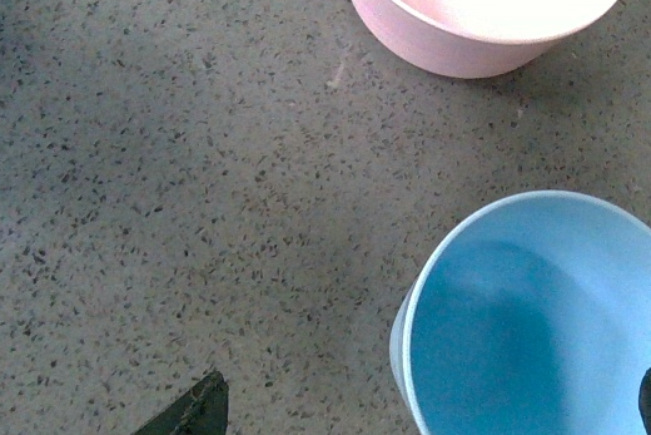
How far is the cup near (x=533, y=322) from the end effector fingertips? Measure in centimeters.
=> roughly 9.8cm
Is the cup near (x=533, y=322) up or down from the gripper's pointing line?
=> down
